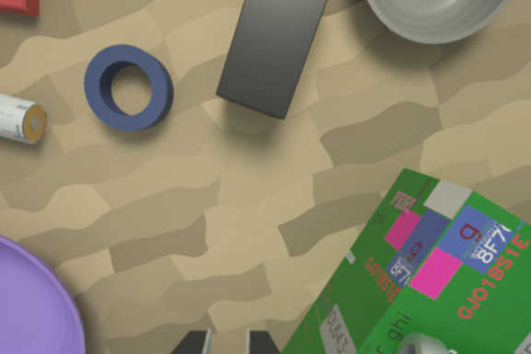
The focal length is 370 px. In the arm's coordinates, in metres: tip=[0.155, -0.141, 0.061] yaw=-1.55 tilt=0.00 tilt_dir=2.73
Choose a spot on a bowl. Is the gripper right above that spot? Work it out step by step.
Bowl: pixel (16, 335)
Going straight down, the gripper lands at: (242, 232)
Error right in the picture ≈ -0.173 m
Error up in the picture ≈ -0.082 m
Picture right, in the arm's axes = (cos(yaw), sin(yaw)) = (cos(-1.55), sin(-1.55)) = (0.021, -1.000)
Picture up, in the arm's axes = (-sin(yaw), cos(yaw)) = (1.000, 0.021)
Move = error right · picture right + error up · picture up = -0.173 · (0.021, -1.000) + (-0.082) · (1.000, 0.021) = (-0.086, 0.171) m
Goal = tip + move = (0.155, -0.141) + (-0.086, 0.171) = (0.069, 0.030) m
Distance to move = √((-0.086)² + 0.171²) = 0.191 m
Lined up (within 0.02 m)? 0.191 ≥ 0.02, so no
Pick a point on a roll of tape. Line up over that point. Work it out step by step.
Roll of tape: pixel (104, 79)
Going straight down, the gripper lands at: (242, 232)
Error right in the picture ≈ -0.086 m
Error up in the picture ≈ 0.103 m
Picture right, in the arm's axes = (cos(yaw), sin(yaw)) = (cos(-1.55), sin(-1.55)) = (0.021, -1.000)
Picture up, in the arm's axes = (-sin(yaw), cos(yaw)) = (1.000, 0.021)
Move = error right · picture right + error up · picture up = -0.086 · (0.021, -1.000) + 0.103 · (1.000, 0.021) = (0.101, 0.088) m
Goal = tip + move = (0.155, -0.141) + (0.101, 0.088) = (0.256, -0.053) m
Distance to move = √(0.101² + 0.088²) = 0.134 m
Lined up to begin with (within 0.02 m)? 0.134 ≥ 0.02, so no
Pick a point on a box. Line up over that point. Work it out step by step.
Box: pixel (435, 290)
Going straight down, the gripper lands at: (242, 232)
Error right in the picture ≈ 0.099 m
Error up in the picture ≈ -0.003 m
Picture right, in the arm's axes = (cos(yaw), sin(yaw)) = (cos(-1.55), sin(-1.55)) = (0.021, -1.000)
Picture up, in the arm's axes = (-sin(yaw), cos(yaw)) = (1.000, 0.021)
Move = error right · picture right + error up · picture up = 0.099 · (0.021, -1.000) + (-0.003) · (1.000, 0.021) = (-0.001, -0.099) m
Goal = tip + move = (0.155, -0.141) + (-0.001, -0.099) = (0.154, -0.240) m
Distance to move = √((-0.001)² + (-0.099)²) = 0.099 m
Lined up to begin with (within 0.02 m)? 0.099 ≥ 0.02, so no
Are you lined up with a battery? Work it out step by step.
Battery: pixel (3, 115)
Going straight down, the gripper lands at: (242, 232)
Error right in the picture ≈ -0.143 m
Error up in the picture ≈ 0.081 m
Picture right, in the arm's axes = (cos(yaw), sin(yaw)) = (cos(-1.55), sin(-1.55)) = (0.021, -1.000)
Picture up, in the arm's axes = (-sin(yaw), cos(yaw)) = (1.000, 0.021)
Move = error right · picture right + error up · picture up = -0.143 · (0.021, -1.000) + 0.081 · (1.000, 0.021) = (0.078, 0.145) m
Goal = tip + move = (0.155, -0.141) + (0.078, 0.145) = (0.233, 0.004) m
Distance to move = √(0.078² + 0.145²) = 0.165 m
Lined up (within 0.02 m)? 0.165 ≥ 0.02, so no
